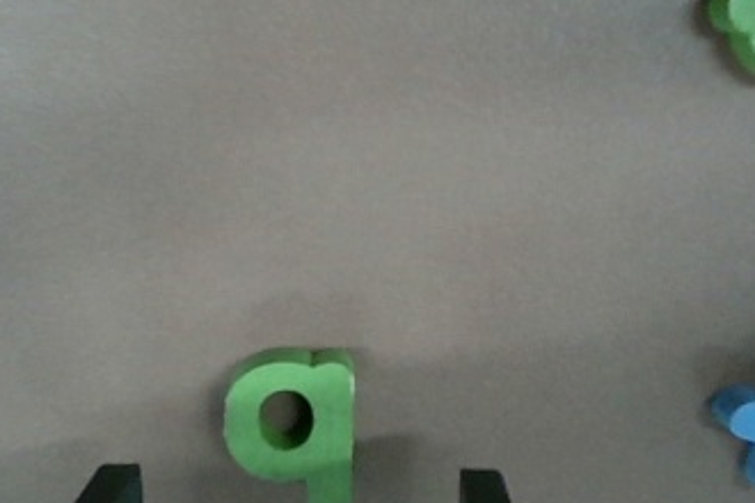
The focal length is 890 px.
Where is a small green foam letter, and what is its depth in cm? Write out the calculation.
Position in the image: (312, 449)
Opposite edges: (225, 435), (353, 435)
Apparent size = 353 - 225 = 128 px
Physical size ~ 2.4 cm
Distance from the camera = focal length * physical size / apparent size = 890 * 2.4 / 128 = 16.7 cm
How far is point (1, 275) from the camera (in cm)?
16.0
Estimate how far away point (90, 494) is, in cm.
14.4
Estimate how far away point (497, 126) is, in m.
0.16
